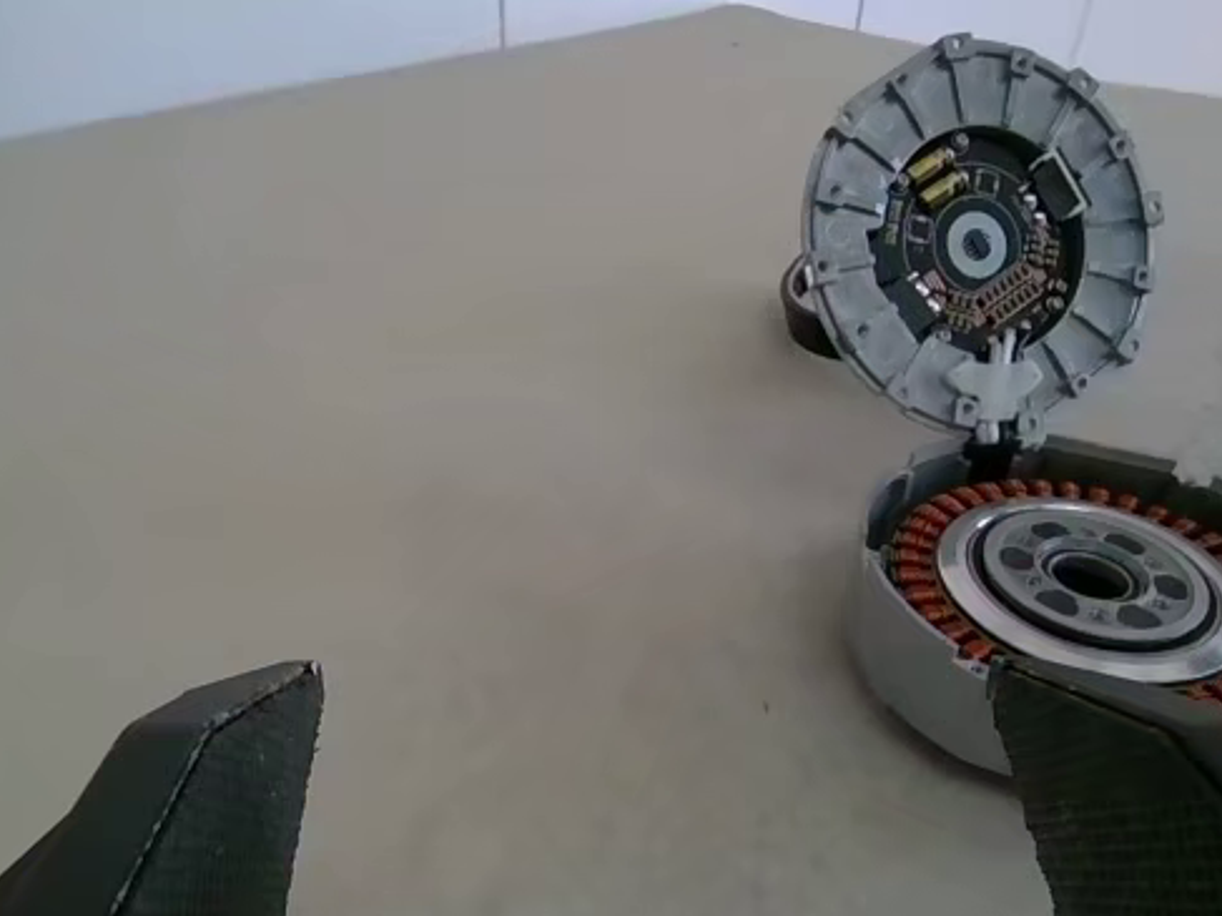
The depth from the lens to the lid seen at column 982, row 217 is 23 centimetres.
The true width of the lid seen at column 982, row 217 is 9 centimetres.
